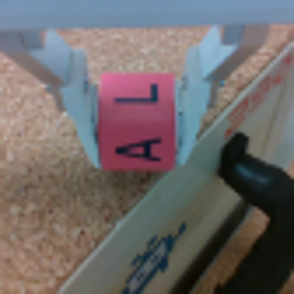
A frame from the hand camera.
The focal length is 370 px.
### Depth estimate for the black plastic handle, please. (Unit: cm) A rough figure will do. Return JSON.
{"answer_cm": 26}

